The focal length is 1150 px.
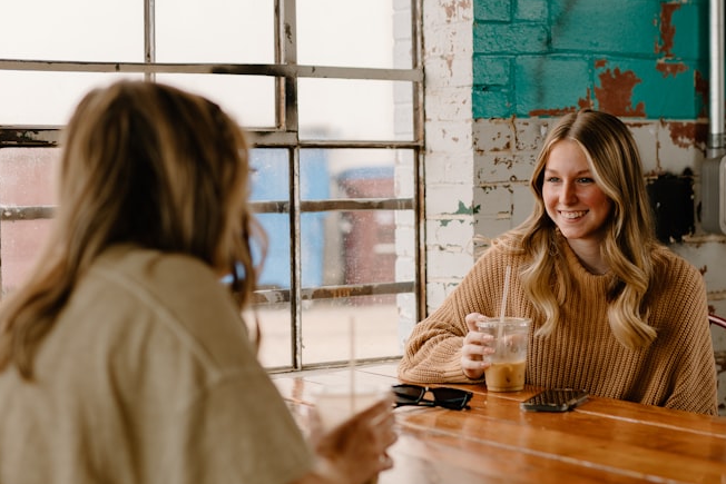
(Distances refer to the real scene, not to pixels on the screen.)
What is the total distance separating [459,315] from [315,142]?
2.34 ft

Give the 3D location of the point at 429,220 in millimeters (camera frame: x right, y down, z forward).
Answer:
(187, -60, 3225)

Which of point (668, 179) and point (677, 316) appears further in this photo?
point (668, 179)

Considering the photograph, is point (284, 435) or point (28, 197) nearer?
point (284, 435)

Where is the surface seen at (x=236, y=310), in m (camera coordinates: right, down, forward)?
(-0.15, 0.08, 1.42)

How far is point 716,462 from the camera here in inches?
68.3

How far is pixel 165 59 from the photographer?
2925 mm

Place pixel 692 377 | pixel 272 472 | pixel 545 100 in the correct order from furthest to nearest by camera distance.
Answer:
pixel 545 100, pixel 692 377, pixel 272 472

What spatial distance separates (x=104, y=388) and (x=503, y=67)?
201cm

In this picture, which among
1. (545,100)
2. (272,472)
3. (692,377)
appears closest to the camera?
(272,472)

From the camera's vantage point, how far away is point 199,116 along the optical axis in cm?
142

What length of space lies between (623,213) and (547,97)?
65 centimetres

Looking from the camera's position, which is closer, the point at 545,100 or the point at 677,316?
the point at 677,316

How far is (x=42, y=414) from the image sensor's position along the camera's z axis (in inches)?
51.9

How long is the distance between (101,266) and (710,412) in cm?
162

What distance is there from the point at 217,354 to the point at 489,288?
4.80ft

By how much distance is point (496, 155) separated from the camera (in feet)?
10.1

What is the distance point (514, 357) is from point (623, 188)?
0.54 m

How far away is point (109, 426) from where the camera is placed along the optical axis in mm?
1300

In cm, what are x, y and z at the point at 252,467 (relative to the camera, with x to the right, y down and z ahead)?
(-12, 25, 127)

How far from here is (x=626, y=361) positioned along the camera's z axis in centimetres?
249

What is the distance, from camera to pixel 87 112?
1416 millimetres

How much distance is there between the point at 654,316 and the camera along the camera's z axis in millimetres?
2523
